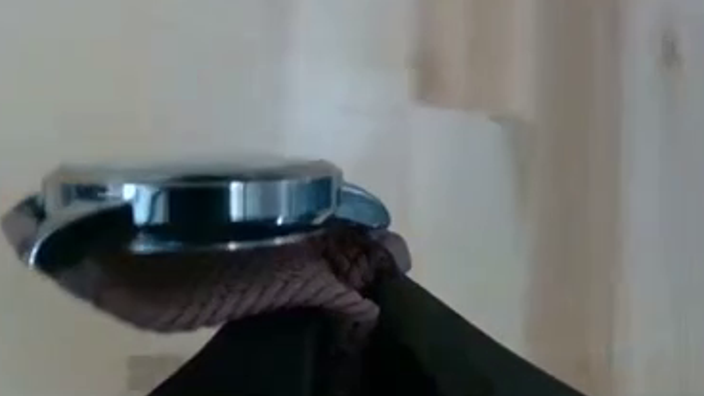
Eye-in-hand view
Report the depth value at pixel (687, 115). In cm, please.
About 24.7 centimetres.
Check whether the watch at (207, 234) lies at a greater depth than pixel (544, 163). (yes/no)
No.
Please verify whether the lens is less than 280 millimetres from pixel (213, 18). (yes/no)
Yes.
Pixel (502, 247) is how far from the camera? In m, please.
About 0.220 metres.
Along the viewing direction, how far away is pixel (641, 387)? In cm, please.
About 24.0 centimetres.
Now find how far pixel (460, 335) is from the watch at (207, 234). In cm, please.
About 3.3 centimetres.
